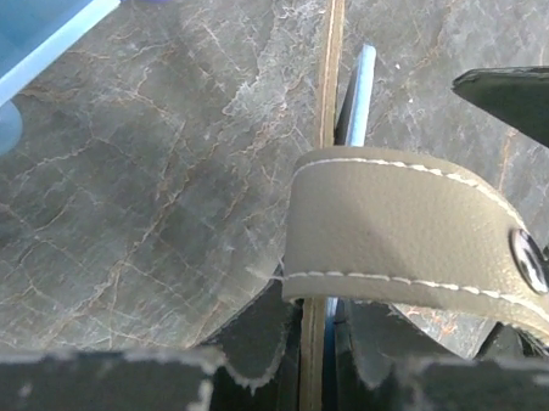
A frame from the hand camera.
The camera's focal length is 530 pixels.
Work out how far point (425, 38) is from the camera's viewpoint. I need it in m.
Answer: roughly 0.337 m
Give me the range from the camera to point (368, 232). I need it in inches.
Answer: roughly 2.9 in
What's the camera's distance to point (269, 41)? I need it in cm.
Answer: roughly 25.9 cm
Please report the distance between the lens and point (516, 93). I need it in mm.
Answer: roughly 218 mm
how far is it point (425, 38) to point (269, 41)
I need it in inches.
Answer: roughly 5.2 in
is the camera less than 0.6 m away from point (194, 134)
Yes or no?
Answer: yes
